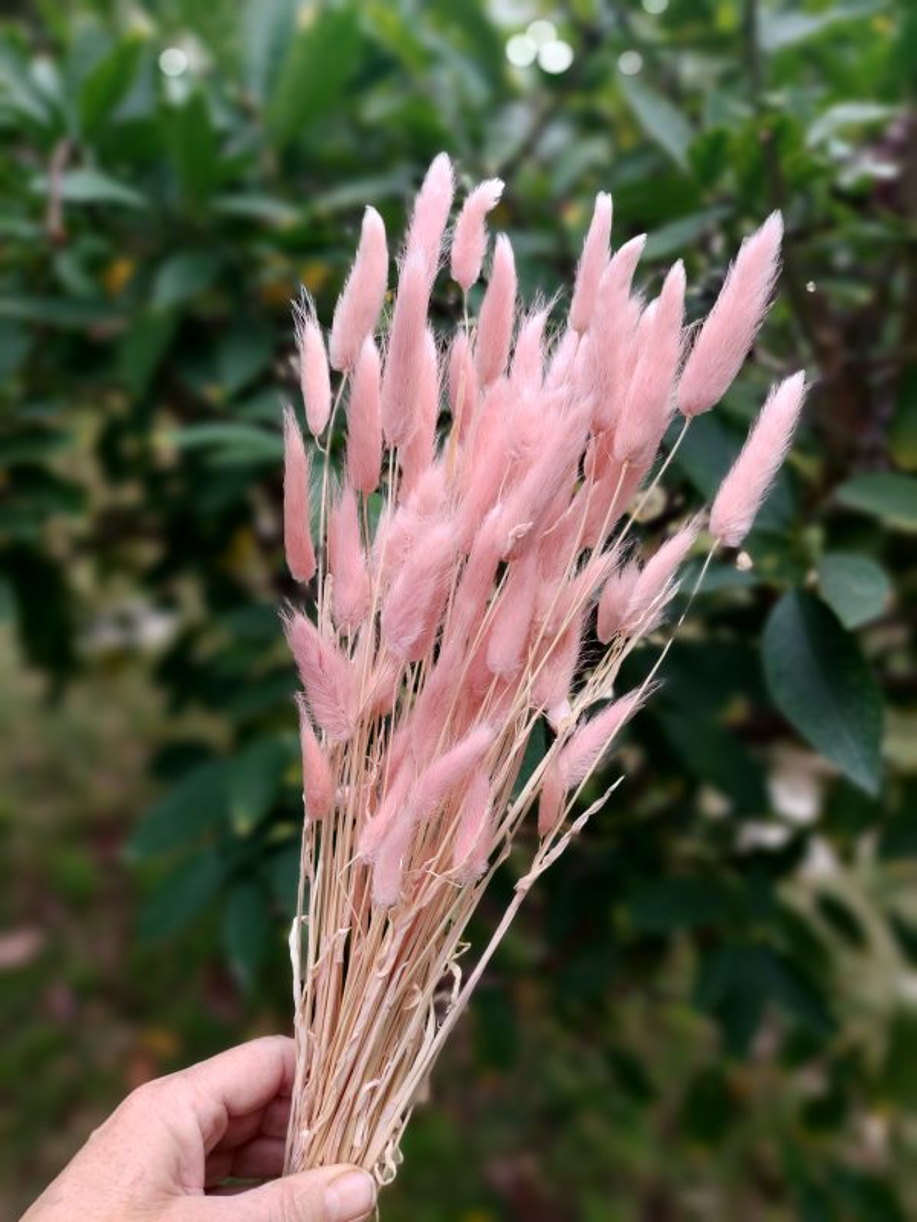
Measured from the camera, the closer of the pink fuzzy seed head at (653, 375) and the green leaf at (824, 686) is the pink fuzzy seed head.
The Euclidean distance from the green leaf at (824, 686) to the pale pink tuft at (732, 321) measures 19.5 cm.
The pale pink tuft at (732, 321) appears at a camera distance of 63.6 cm.
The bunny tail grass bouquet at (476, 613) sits 65.4 cm from the camera.
